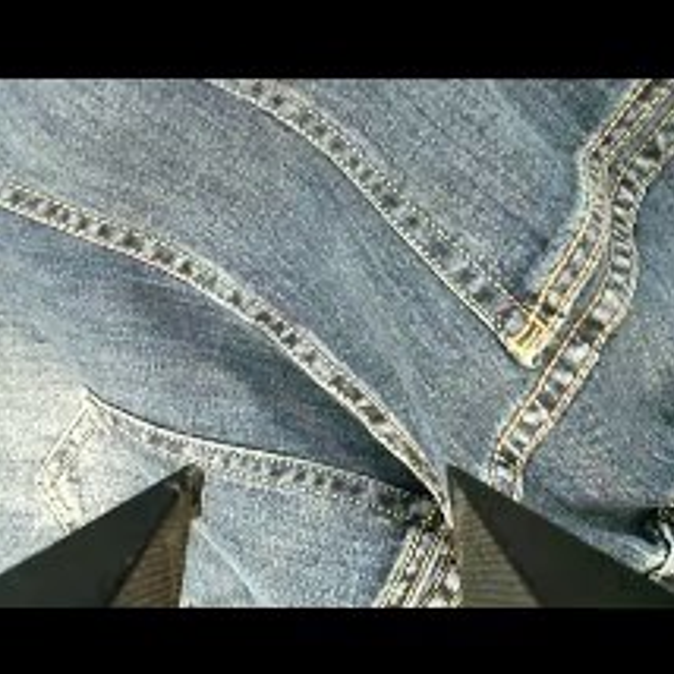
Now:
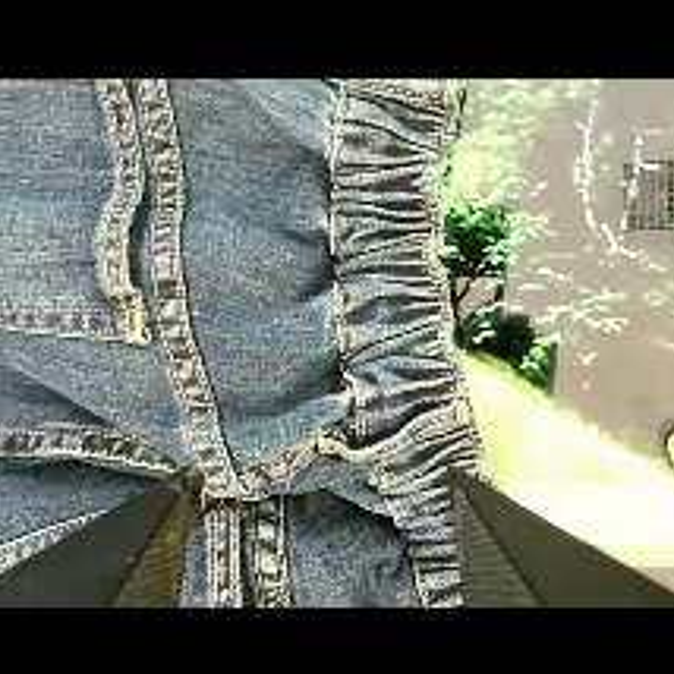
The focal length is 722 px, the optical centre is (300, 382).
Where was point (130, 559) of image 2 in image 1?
on the gripper
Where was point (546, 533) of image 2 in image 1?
on the gripper
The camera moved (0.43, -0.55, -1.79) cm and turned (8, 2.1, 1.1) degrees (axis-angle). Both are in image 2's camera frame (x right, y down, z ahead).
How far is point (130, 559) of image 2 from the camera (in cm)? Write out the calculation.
Same point in image 1: it moves with the camera, so can't triangulate
Estimated depth ≈ 12.2 cm
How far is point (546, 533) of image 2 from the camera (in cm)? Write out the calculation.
Same point in image 1: it moves with the camera, so can't triangulate
Estimated depth ≈ 12.0 cm
